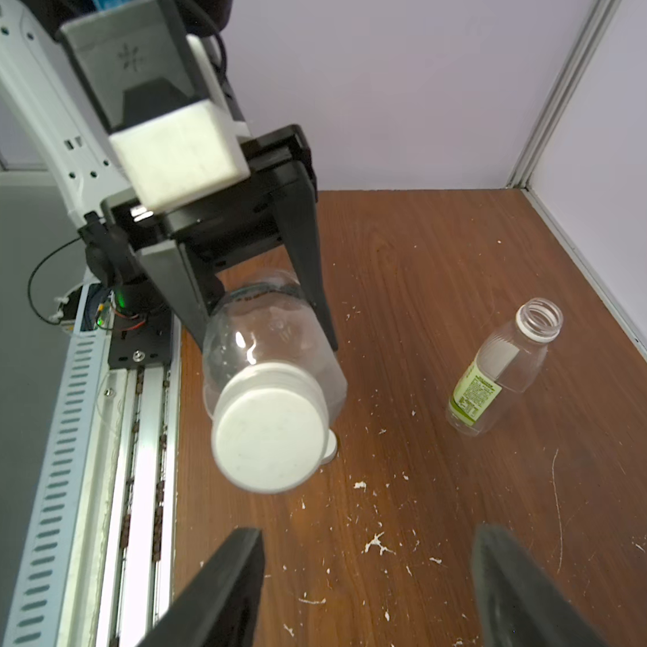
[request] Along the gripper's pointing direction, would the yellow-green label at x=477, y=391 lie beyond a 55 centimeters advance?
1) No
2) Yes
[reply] 1)
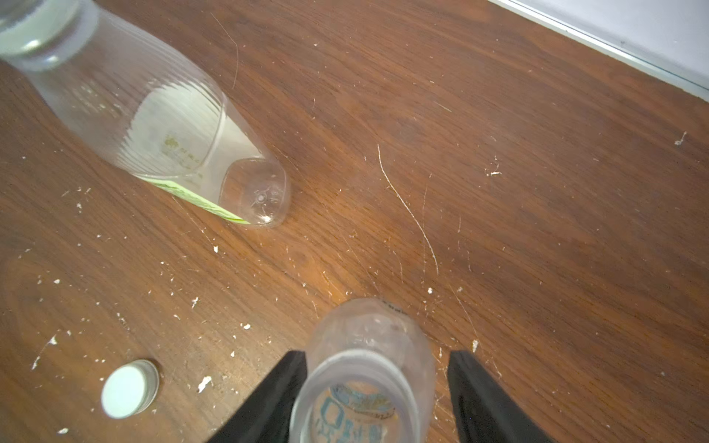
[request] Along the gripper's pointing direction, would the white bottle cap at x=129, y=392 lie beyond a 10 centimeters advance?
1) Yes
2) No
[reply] 2)
